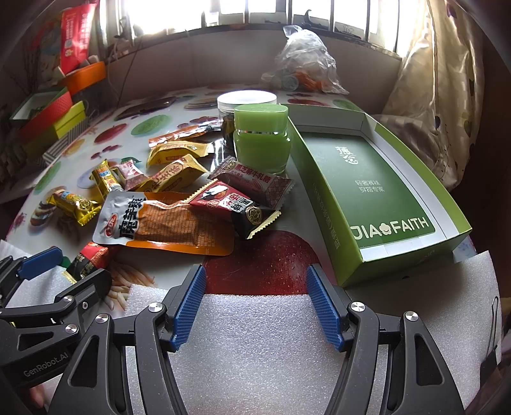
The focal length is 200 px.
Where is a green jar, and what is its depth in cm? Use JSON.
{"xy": [261, 139], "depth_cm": 15.6}
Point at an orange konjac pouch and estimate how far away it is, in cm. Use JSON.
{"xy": [139, 219], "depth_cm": 13.7}
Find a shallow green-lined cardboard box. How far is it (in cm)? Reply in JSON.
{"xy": [385, 215], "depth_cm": 15.2}
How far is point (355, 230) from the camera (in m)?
0.143
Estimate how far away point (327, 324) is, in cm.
7.6
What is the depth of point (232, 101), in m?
0.186
